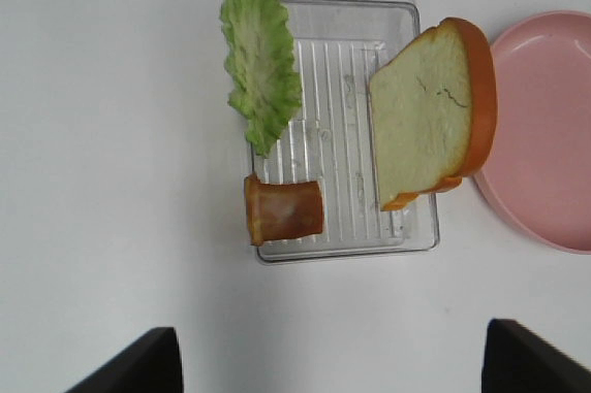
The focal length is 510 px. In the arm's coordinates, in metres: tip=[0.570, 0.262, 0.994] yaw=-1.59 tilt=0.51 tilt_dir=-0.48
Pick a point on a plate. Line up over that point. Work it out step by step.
Plate: pixel (570, 174)
Spot straight below the gripper: (233, 297)
Gap right in the image ~ 0.290 m
Gap up in the image ~ 0.110 m
Image right, in the arm's axes = (cos(yaw), sin(yaw)) = (cos(-1.59), sin(-1.59)) = (-0.019, -1.000)
Image up, in the arm's axes = (-sin(yaw), cos(yaw)) = (1.000, -0.019)
Move = gap right * image right + gap up * image up = 0.290 * (-0.019, -1.000) + 0.110 * (1.000, -0.019) = (0.104, -0.292) m
New position = tip + move = (0.570, 0.262) + (0.104, -0.292) = (0.674, -0.030) m
Length of the move = sqrt(0.104**2 + (-0.292)**2) = 0.310 m
Lined up already (within 0.02 m)? 0.310 >= 0.02, so no
